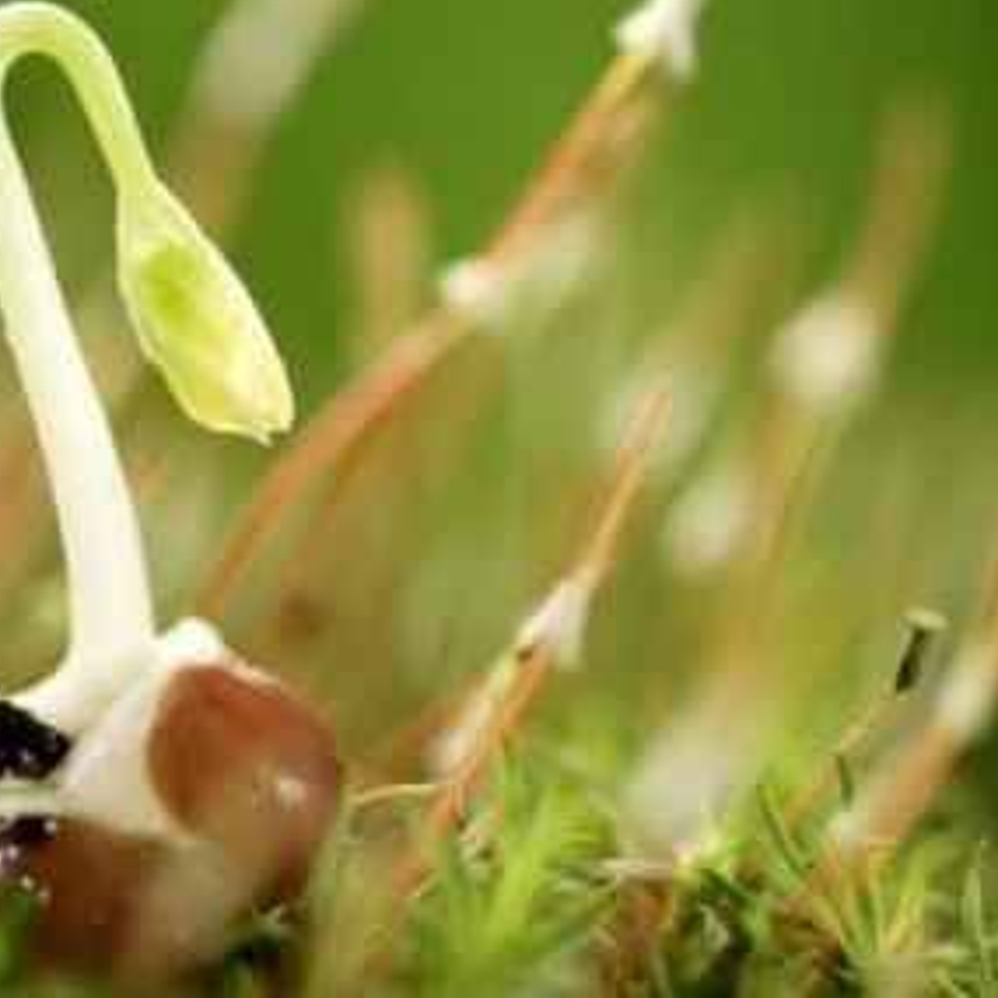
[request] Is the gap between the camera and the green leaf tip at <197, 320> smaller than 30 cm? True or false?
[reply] true
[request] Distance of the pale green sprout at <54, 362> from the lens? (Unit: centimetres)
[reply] 16.5 cm
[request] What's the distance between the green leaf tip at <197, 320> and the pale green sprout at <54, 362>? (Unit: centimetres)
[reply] 0.5 cm
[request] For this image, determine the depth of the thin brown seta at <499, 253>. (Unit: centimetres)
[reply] 19.0 cm
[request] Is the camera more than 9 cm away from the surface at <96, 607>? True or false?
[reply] true
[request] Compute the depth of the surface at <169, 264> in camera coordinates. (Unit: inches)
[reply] 6.6 in
